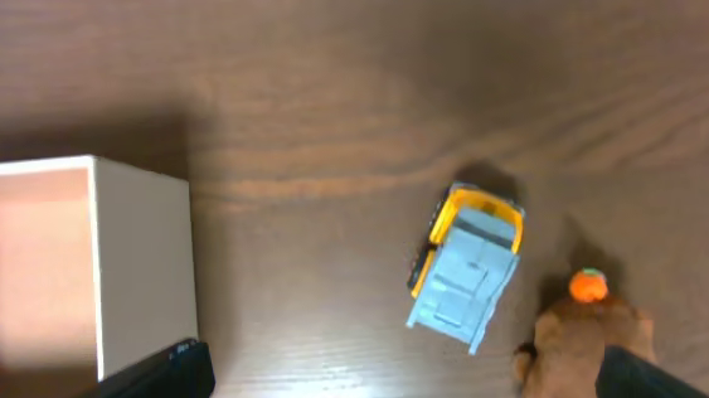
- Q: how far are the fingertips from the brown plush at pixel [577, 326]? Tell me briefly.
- It's 20 centimetres.
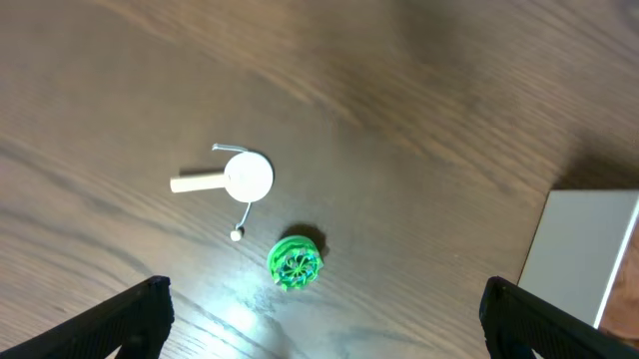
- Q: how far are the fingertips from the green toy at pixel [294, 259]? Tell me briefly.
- It's 22 centimetres.
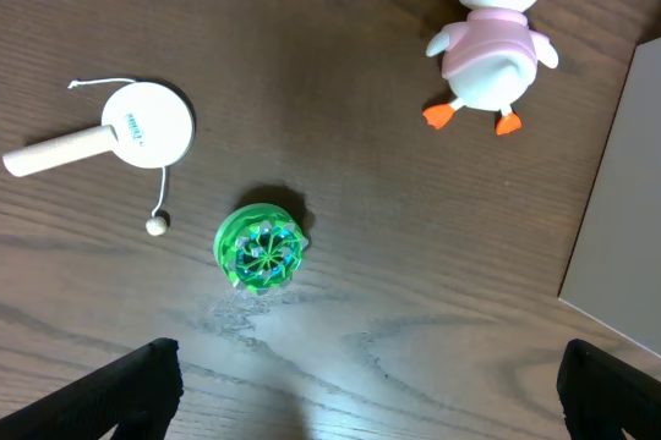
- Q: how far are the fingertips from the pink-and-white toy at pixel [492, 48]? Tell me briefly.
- It's 19 centimetres.
